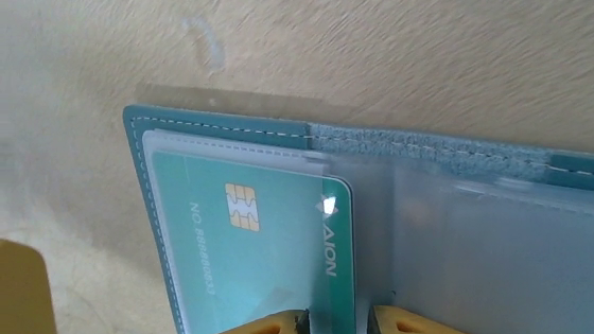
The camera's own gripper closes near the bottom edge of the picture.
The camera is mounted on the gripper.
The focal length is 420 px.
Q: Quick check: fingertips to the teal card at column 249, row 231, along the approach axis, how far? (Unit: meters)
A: 0.016
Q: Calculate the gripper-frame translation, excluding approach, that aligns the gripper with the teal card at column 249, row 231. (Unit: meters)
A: left by 0.022, up by 0.014
